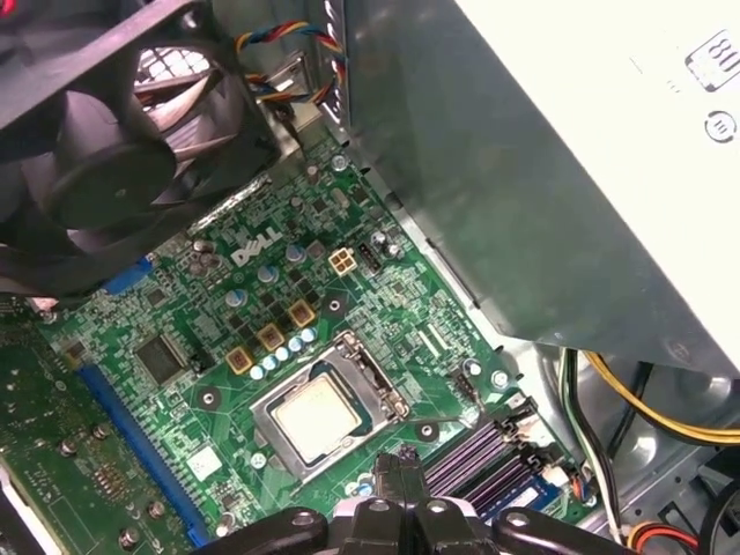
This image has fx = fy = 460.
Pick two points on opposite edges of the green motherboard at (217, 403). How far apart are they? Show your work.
Physical size ~ 18.0 cm
Endpoints: (47, 523), (425, 258)
Size in pixels = sqrt((425 - 47)**2 + (523 - 258)**2) = 462 px
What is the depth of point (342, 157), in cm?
22.8
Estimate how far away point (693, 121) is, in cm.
8.7
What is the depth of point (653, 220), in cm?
8.6
